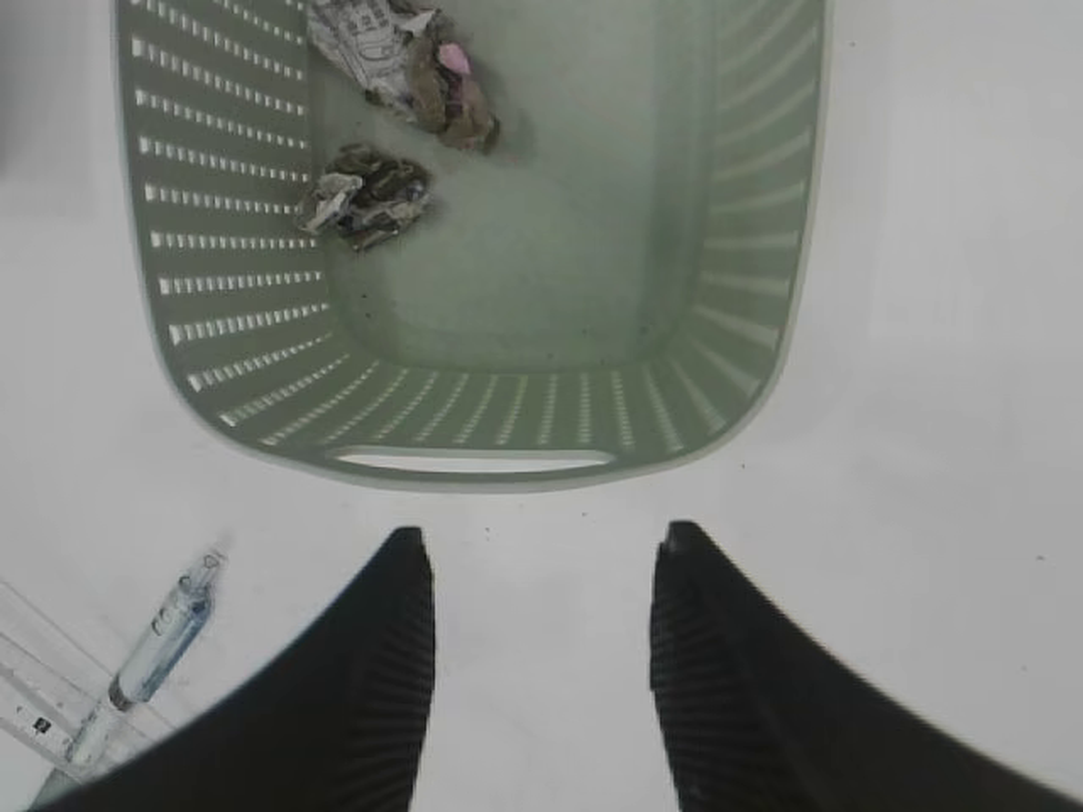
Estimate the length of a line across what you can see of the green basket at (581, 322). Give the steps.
True size ≈ 15.1 cm
Edges: (137, 241), (802, 241)
Size in the image = 802 − 137 = 665 px
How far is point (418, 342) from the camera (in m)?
0.281
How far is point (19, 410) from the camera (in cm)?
29.9
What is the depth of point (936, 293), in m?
0.268
